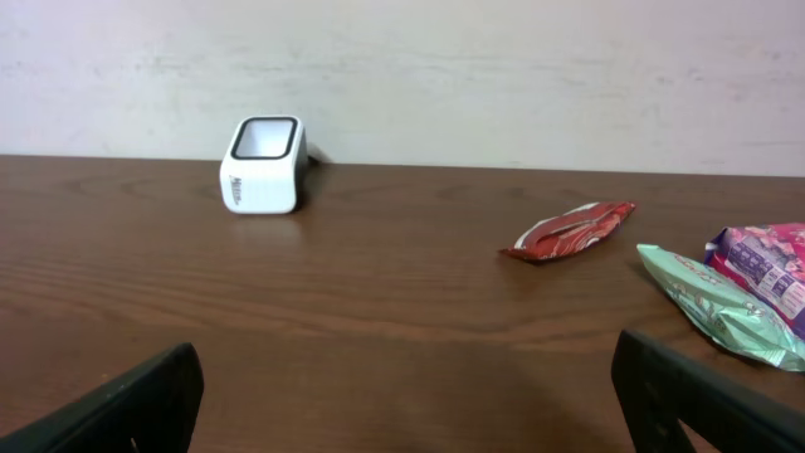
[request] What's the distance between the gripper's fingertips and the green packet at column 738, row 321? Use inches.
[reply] That's about 11.5 in.
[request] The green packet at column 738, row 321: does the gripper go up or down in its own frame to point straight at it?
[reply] Move the gripper down.
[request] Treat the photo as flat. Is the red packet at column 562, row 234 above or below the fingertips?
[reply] In the photo, the red packet at column 562, row 234 is above the fingertips.
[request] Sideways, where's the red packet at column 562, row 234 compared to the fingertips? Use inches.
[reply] 6.3 in to the right, roughly.
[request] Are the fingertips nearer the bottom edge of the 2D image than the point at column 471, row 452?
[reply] No.
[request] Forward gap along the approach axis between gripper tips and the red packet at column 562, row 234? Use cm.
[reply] Approximately 29.3 cm.
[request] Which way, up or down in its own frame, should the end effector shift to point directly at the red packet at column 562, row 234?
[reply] Go down.
